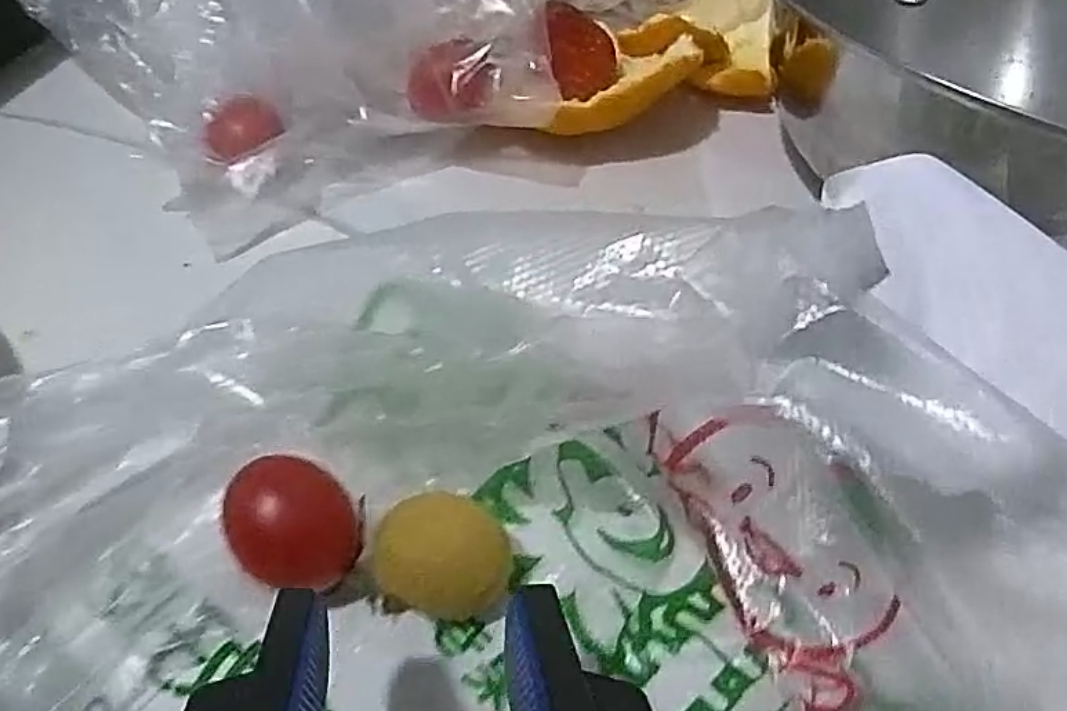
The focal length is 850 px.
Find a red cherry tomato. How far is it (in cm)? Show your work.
Position in the image: (290, 521)
Endpoints: (219, 517), (364, 525)
Size in the image = √((364 − 219)² + (525 − 517)²) = 145 px
True size ≈ 2.8 cm
Distance = focal length × true size ÷ size in the image = 850 × 2.8 ÷ 145 = 16.4 cm
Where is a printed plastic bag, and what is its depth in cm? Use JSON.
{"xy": [704, 617], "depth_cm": 15.4}
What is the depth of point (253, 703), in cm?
9.0
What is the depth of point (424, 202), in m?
0.26
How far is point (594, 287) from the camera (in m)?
0.14
